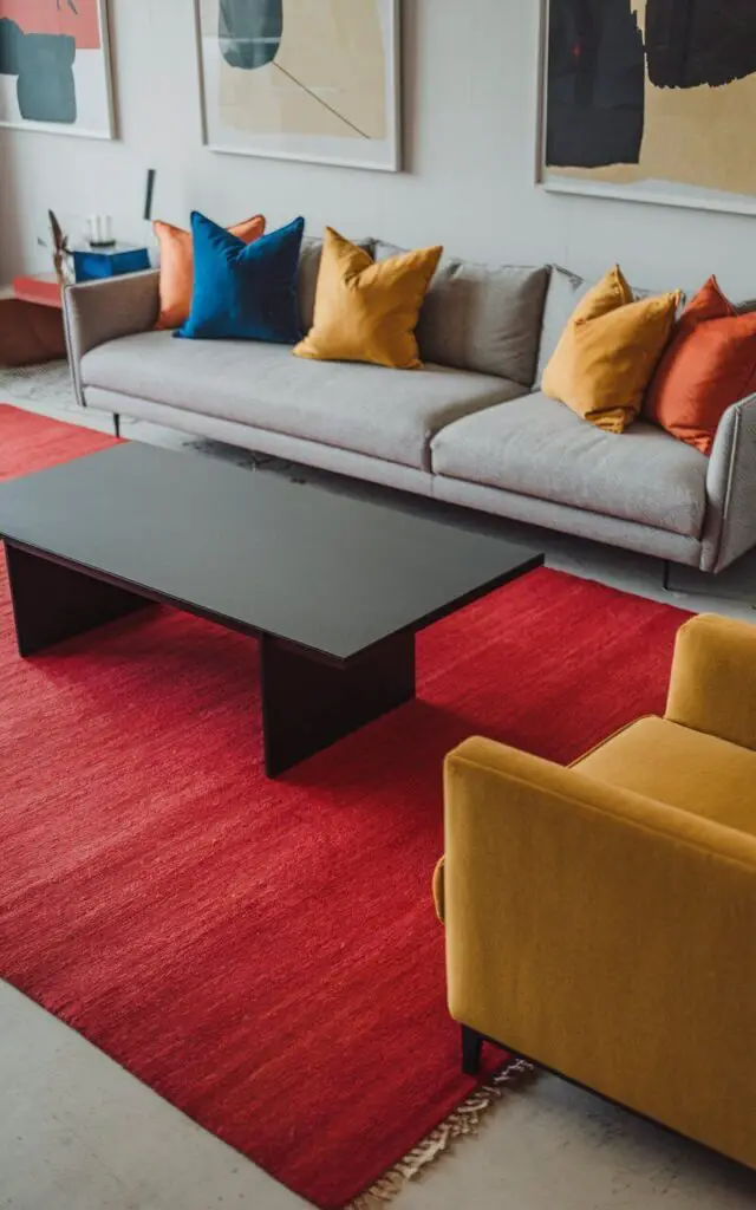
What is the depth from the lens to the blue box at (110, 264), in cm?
603.5
